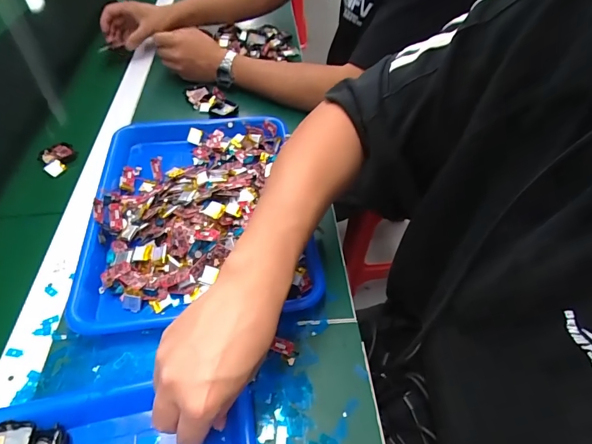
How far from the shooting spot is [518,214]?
28.3 centimetres

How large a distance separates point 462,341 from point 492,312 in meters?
0.05

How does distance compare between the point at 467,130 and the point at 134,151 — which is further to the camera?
the point at 134,151

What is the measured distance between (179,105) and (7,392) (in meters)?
0.46

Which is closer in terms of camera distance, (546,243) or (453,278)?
(546,243)

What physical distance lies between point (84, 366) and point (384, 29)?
1.913ft

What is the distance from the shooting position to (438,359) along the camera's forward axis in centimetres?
38.3

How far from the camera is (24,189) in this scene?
2.900 feet

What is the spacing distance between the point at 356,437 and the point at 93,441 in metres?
0.22

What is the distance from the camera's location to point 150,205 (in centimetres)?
45.7

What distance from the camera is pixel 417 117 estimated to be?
1.050 feet

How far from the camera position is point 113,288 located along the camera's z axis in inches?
15.38

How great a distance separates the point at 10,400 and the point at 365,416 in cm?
31.1

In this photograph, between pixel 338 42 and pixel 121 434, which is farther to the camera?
pixel 338 42

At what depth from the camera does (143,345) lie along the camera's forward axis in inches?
14.44

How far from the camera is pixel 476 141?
302 millimetres

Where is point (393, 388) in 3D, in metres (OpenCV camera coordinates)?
(0.110, 0.187, 0.427)

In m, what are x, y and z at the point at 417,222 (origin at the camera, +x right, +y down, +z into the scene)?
(0.127, 0.001, 0.400)

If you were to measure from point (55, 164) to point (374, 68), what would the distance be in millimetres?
438

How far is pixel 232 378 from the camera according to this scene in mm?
256

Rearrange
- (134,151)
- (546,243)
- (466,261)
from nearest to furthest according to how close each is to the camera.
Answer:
(546,243), (466,261), (134,151)

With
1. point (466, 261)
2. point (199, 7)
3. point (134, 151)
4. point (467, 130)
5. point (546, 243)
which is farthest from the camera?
point (199, 7)

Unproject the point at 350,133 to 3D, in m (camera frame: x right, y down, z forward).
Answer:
(0.051, -0.082, 0.353)
